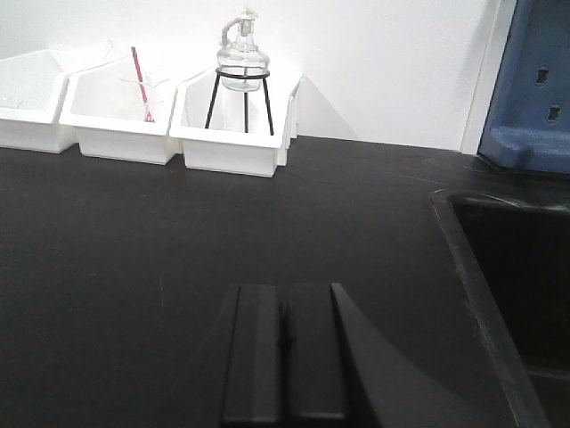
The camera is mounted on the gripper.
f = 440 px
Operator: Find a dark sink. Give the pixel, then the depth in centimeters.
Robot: (x=516, y=284), 61.1cm
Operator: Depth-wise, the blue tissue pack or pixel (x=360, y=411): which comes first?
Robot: I can't spot any blue tissue pack.
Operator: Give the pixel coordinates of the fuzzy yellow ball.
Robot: I can't spot any fuzzy yellow ball.
